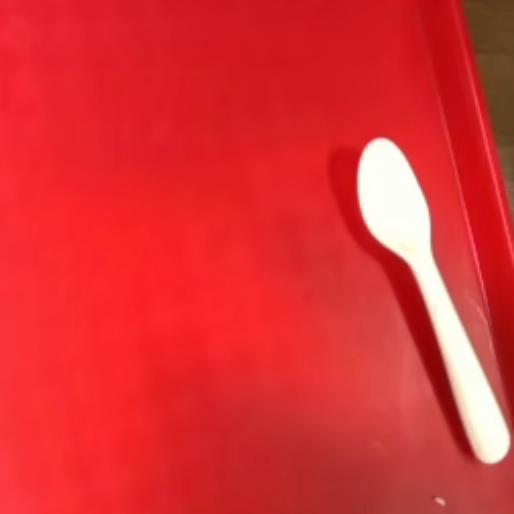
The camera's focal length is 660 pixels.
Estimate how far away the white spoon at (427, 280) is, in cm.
30.7
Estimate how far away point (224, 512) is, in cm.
26.7
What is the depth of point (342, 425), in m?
0.289
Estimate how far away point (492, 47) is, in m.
0.337
